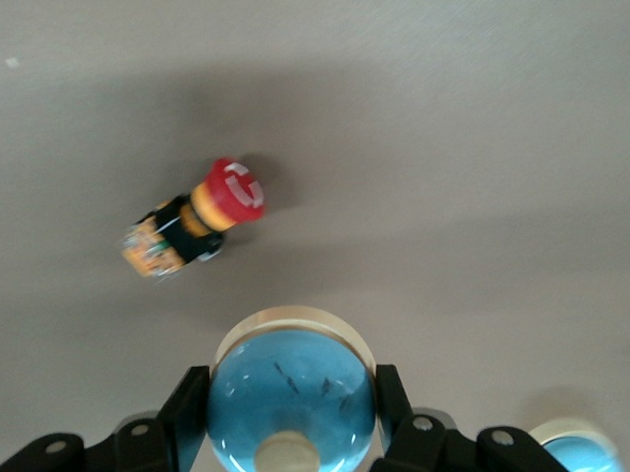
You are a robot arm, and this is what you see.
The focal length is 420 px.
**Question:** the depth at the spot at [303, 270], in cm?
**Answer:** 26.2cm

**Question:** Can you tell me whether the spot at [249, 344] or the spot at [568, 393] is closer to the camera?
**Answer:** the spot at [249, 344]

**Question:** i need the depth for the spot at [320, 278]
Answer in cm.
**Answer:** 26.4cm

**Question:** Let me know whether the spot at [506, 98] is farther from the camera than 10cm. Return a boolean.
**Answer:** true

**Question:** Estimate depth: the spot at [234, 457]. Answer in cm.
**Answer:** 13.0cm

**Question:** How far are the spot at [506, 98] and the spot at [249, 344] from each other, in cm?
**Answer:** 18.4cm

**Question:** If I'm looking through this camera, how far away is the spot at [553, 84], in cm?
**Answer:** 21.4cm

